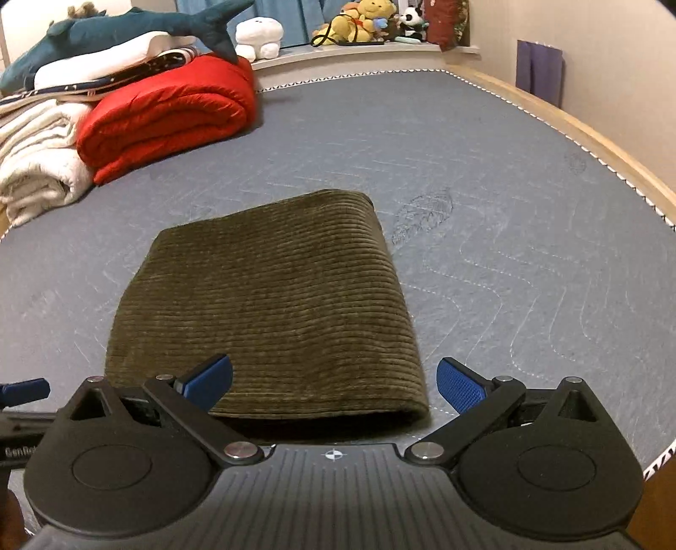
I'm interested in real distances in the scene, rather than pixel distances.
Q1. Please estimate how far the spot at pixel [279, 165] lies from the spot at pixel [80, 185].
A1. 714 millimeters

Q2. i need the depth for the spot at pixel [256, 29]
A2. 1001 millimeters

Q3. What's the distance to the spot at pixel [526, 512] from the camera position?
A3. 35 millimeters

Q4. The spot at pixel [249, 76] and the spot at pixel [474, 301]: which of them is farther from the lens?
A4. the spot at pixel [249, 76]

Q5. From where this photo was taken, how far away is the spot at pixel [80, 185]?
A5. 739 millimeters

Q6. How far away does the spot at pixel [99, 240] sit from the point where this was shot?
A6. 547 millimeters

